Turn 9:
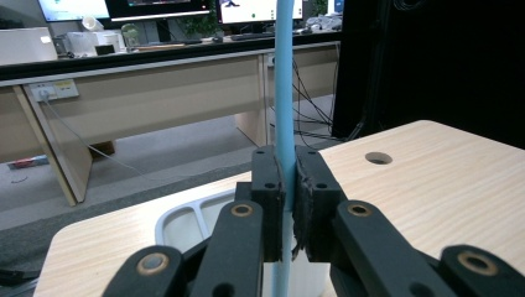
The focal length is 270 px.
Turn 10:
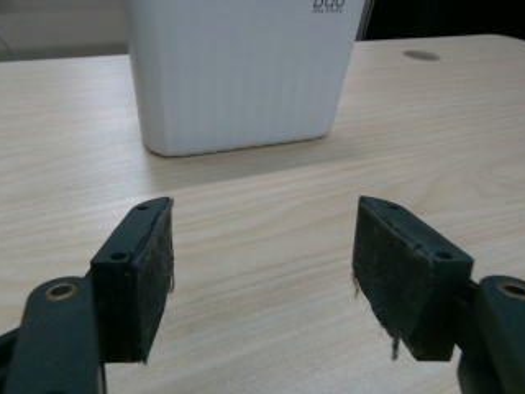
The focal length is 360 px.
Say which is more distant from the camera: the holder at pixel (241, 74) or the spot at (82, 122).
The spot at (82, 122).
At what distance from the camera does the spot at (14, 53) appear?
Roughly 1.26m.
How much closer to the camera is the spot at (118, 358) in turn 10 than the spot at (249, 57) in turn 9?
1.51m.
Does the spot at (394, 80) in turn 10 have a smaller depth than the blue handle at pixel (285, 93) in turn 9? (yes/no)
No.
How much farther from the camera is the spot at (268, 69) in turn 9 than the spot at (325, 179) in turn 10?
1.42m.
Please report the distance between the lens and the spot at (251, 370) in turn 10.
Roughly 0.13m.
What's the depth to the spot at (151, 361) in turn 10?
Roughly 0.13m.
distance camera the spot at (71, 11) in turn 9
Roughly 2.36m.
